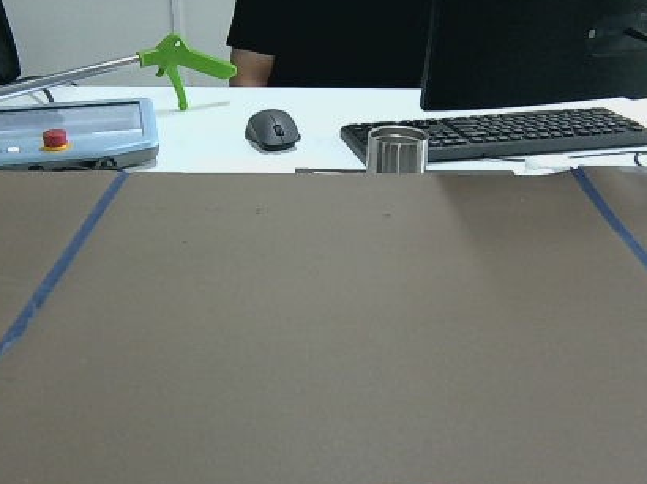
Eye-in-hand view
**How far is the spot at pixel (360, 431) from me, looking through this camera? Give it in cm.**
34.5 centimetres.

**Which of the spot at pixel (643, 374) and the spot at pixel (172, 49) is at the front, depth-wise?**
The spot at pixel (643, 374).

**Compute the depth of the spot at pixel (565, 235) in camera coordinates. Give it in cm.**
53.8 centimetres.

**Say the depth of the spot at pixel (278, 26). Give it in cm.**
144.1 centimetres.

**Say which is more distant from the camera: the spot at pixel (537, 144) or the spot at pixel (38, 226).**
The spot at pixel (537, 144).

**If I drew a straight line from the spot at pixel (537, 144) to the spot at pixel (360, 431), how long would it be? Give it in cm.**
73.9 centimetres.

